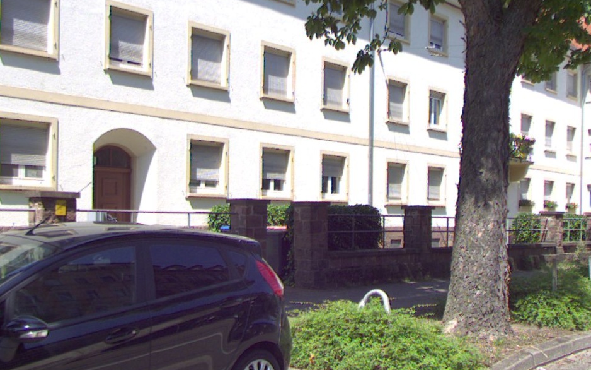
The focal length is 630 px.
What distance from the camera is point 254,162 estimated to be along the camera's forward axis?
18.9 meters

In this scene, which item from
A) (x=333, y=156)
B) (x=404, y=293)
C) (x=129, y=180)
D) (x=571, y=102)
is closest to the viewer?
(x=404, y=293)

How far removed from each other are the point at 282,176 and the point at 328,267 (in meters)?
8.09

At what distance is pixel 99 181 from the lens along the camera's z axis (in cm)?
1599

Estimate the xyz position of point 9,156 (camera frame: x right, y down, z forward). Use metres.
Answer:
(-6.50, -0.62, 13.75)

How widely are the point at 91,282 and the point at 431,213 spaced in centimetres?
1123

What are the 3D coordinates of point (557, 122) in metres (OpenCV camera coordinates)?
(13.64, -3.07, 34.38)

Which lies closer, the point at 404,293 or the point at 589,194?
the point at 404,293

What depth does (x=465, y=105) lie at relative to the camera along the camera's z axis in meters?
8.39

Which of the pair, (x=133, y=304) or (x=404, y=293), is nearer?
(x=133, y=304)

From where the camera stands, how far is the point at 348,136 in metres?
22.1

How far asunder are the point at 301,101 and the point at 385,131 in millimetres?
4501

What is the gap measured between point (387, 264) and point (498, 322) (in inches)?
224

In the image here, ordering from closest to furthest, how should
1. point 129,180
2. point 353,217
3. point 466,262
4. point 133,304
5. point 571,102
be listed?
1. point 133,304
2. point 466,262
3. point 353,217
4. point 129,180
5. point 571,102

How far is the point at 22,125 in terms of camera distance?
14.0 m

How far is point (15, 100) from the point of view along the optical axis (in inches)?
540

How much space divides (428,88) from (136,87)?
44.2ft

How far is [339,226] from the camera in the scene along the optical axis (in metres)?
13.3

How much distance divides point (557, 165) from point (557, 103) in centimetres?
314

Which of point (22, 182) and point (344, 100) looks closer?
point (22, 182)

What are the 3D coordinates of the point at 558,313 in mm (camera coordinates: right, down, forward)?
(3476, 1649, 8606)

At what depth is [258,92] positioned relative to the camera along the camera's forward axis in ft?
62.6

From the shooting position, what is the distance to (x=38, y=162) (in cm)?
1424
